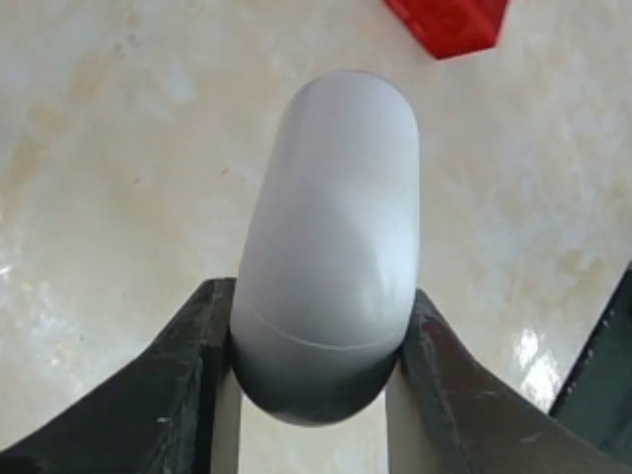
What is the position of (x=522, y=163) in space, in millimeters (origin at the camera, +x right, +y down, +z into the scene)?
(105, -38, 442)

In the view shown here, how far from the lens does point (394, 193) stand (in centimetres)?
11.9

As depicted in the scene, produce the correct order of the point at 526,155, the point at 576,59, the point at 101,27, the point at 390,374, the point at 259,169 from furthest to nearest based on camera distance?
the point at 576,59 → the point at 526,155 → the point at 259,169 → the point at 101,27 → the point at 390,374

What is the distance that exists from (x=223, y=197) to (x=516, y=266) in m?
0.188

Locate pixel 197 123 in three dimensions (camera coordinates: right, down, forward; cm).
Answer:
(-4.0, -3.9, 29.3)

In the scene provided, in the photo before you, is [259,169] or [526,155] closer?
[259,169]

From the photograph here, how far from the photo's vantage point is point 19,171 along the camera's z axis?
0.246m

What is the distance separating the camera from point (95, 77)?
0.868 ft

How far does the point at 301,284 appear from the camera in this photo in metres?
0.109

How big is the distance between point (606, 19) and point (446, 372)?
1.564 feet

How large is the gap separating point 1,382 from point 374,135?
0.516 ft

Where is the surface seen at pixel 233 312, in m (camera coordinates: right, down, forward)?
(-0.011, 0.010, 0.115)

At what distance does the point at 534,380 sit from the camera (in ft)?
1.436

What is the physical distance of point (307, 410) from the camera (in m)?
0.114

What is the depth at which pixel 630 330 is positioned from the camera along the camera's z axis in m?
0.513

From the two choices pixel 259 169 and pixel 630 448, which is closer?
pixel 259 169

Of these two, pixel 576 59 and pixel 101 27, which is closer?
pixel 101 27

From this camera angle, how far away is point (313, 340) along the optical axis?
0.356ft

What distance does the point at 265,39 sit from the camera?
0.318 m

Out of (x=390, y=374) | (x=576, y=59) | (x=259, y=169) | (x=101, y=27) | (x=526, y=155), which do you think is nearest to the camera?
(x=390, y=374)

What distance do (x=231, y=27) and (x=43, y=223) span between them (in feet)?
0.336

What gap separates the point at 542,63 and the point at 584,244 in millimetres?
103

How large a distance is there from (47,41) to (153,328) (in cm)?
9.4
